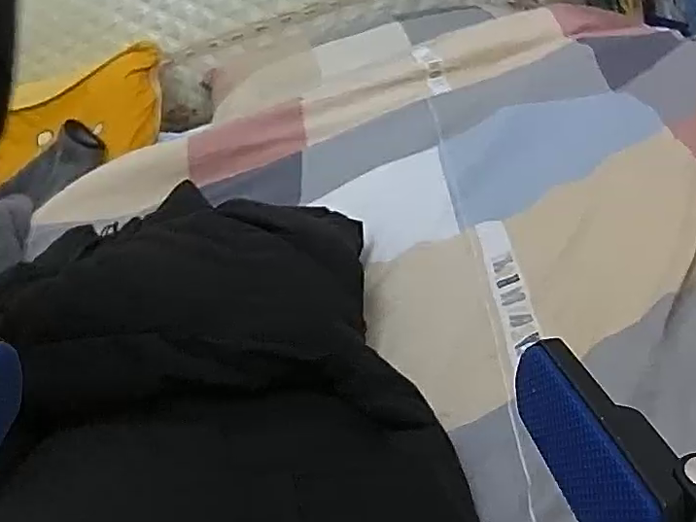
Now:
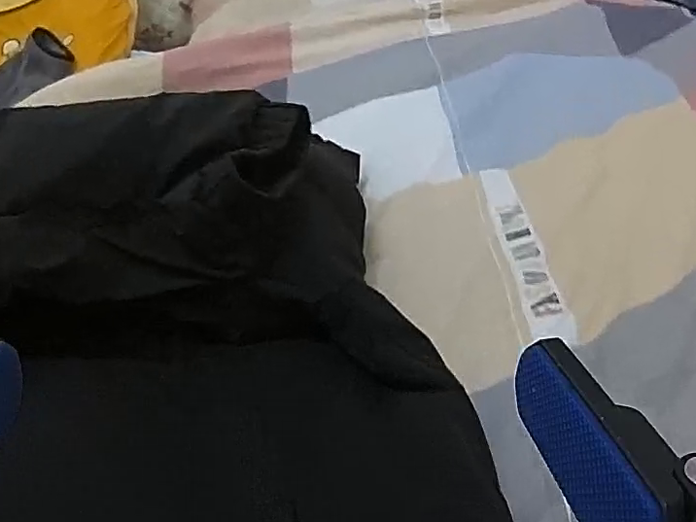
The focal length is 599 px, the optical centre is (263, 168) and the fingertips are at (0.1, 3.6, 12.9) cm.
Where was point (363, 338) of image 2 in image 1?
[361, 388]
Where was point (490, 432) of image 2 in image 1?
[467, 461]
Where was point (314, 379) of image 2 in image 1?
[321, 426]
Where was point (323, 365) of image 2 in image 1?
[327, 411]
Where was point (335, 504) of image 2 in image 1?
out of view
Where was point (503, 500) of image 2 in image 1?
[476, 517]
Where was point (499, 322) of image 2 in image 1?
[486, 365]
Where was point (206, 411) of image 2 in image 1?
[229, 456]
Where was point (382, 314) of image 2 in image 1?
[378, 368]
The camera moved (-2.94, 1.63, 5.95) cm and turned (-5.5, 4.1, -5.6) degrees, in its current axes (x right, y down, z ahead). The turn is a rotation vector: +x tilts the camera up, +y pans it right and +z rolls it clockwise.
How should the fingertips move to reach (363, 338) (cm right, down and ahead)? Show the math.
In image 1: (361, 388)
Lens distortion: small
Corrected for the turn = (361, 388) rotated by (5.5, -4.1, 5.6) degrees = (297, 329)
Parallax in x = 297 - 363 = -66 px
Pixels from centre = 297 - 263 = 34 px
Depth = (focal length * move right - pixels from centre * move ahead) / parallax = (599 * (-2.94) - 34 * 5.95) / (-66) = (-1761.06 - 202.3) / (-66) = -1963.36 / (-66) = 29.7 cm
Right of the camera ≈ 5.2 cm
Down from the camera ≈ 8.8 cm
From the fingertips = (right, down, depth) - fingertips = (5.2, 8.8, 29.7) - (0.1, 3.6, 12.9) = (5.1, 5.2, 16.8) cm
Is that point where the fingertips would close? no
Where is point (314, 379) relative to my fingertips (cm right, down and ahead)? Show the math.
In image 1: (321, 426)
Lens distortion: noticeable, but triangulation still works here
Corrected for the turn = (321, 426) rotated by (5.5, -4.1, 5.6) degrees = (255, 362)
Parallax in x = 255 - 314 = -59 px
Pixels from centre = 255 - 263 = -8 px
Depth = (focal length * move right - pixels from centre * move ahead) / parallax = (599 * (-2.94) - (-8) * 5.95) / (-59) = (-1761.06 - (-47.6)) / (-59) = -1713.46 / (-59) = 29.0 cm
Right of the camera ≈ 2.6 cm
Down from the camera ≈ 10.7 cm
From the fingertips = (right, down, depth) - fingertips = (2.6, 10.7, 29.0) - (0.1, 3.6, 12.9) = (2.5, 7.1, 16.1) cm
Is that point where the fingertips would close? no
